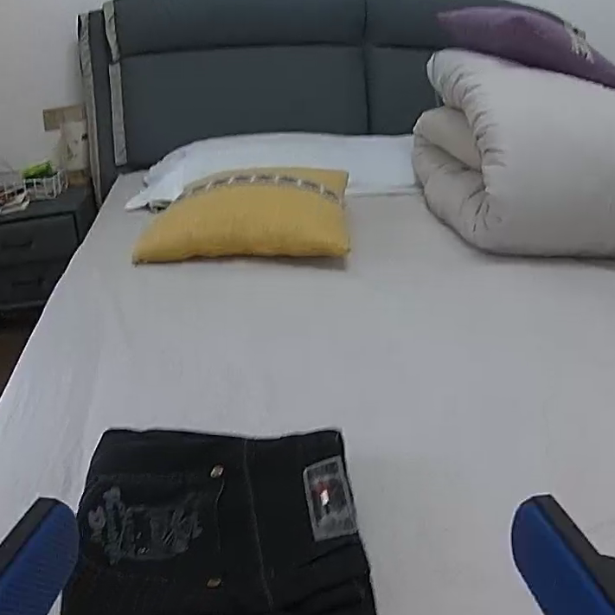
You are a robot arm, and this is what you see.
In terms of distance to the camera, which is greater: the dark jeans or the yellow pillow? Tell me briefly.
Answer: My answer is the yellow pillow.
What is the longest dimension of the yellow pillow, in m? Tell me briefly.
Answer: 0.396 m.
What distance separates the yellow pillow at (264, 211) from the dark jeans at (211, 543), in m? Tell me briefly.
Answer: Roughly 0.723 m in a straight line.
